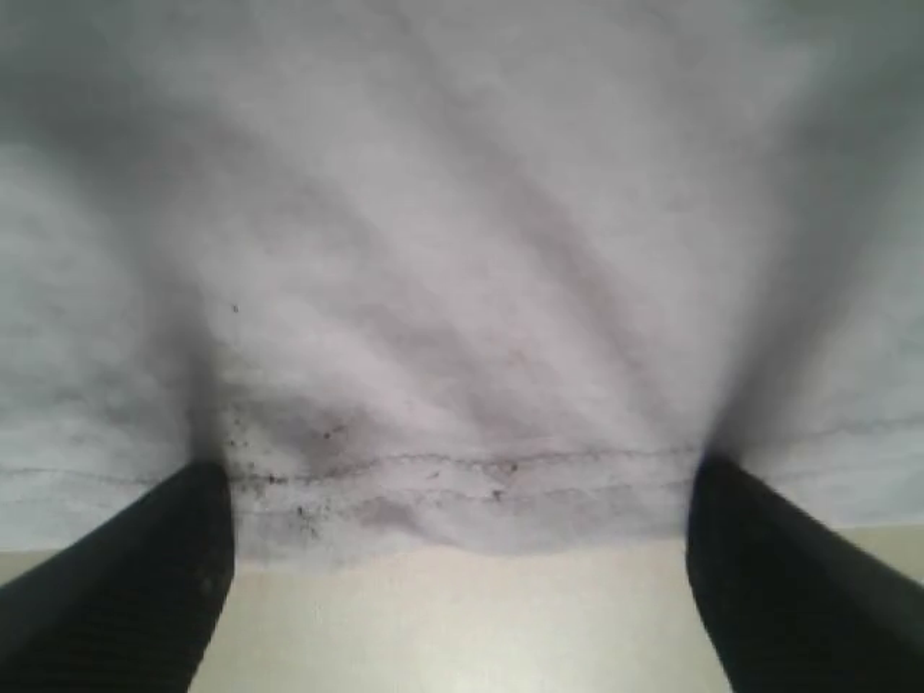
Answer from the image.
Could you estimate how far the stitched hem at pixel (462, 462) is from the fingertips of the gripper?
0.3 inches
